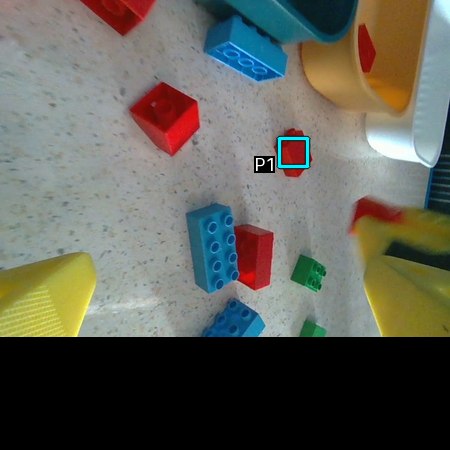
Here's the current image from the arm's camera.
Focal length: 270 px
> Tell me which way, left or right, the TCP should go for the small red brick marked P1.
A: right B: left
A
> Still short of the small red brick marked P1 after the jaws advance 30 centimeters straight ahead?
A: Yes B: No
B
